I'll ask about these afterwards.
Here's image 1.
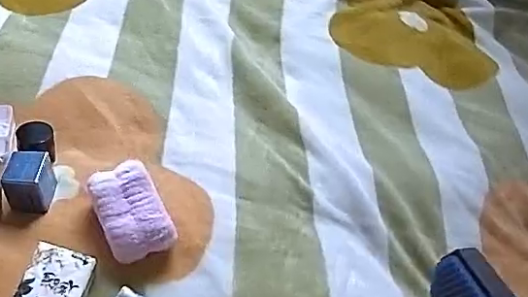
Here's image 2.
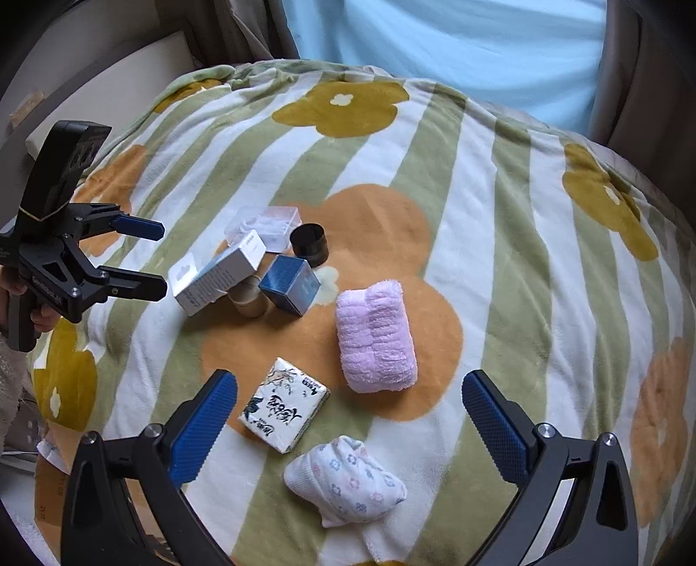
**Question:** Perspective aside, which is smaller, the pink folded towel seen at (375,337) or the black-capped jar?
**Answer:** the black-capped jar

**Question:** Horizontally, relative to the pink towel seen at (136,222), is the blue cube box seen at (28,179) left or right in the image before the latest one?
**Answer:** left

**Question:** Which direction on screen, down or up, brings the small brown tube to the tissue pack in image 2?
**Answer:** down

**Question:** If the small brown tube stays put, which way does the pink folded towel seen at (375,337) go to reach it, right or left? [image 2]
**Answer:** left

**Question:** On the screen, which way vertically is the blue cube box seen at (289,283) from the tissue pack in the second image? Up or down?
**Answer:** up

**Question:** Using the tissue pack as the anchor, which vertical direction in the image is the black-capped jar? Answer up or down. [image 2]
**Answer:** up

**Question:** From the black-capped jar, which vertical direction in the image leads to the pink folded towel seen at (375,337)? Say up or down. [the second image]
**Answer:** down

